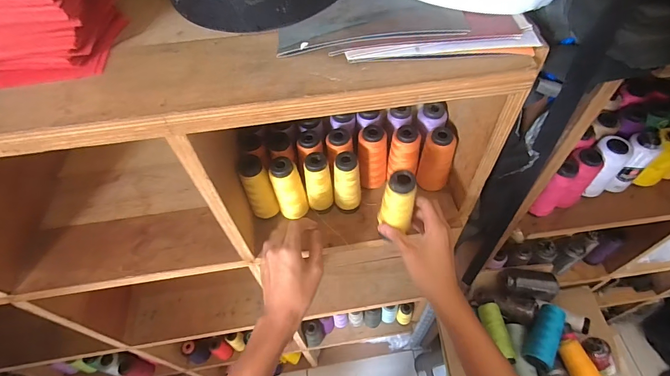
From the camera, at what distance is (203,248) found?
0.55 metres

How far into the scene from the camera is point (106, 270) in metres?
0.53

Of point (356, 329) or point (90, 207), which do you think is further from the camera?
point (356, 329)

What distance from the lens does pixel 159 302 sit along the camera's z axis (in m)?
0.82

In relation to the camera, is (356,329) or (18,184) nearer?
(18,184)

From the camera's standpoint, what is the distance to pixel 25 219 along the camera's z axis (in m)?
0.53

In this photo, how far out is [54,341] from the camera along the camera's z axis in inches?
30.09

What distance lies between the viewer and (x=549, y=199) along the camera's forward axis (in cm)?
55.5

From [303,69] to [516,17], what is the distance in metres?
0.21

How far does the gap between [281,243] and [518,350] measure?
1.751ft

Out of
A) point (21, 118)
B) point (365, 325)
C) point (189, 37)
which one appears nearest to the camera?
point (21, 118)

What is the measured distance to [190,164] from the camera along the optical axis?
34.7cm

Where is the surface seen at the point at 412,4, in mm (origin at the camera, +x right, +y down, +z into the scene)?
(75, -177, 336)

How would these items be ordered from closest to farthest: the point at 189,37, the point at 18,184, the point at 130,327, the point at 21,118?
the point at 21,118 < the point at 189,37 < the point at 18,184 < the point at 130,327

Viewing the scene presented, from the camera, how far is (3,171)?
49.4 centimetres

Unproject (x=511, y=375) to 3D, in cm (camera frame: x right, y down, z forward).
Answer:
(18.3, 19.4, 36.5)

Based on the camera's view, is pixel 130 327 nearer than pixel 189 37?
No

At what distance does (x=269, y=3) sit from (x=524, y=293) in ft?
2.43

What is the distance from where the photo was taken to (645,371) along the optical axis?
125.7 cm

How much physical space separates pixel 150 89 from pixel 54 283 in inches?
14.84

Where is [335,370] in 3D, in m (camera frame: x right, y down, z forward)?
(0.003, 0.672, 1.325)

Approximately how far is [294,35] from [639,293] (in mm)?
1317

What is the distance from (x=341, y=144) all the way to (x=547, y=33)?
29.3 cm
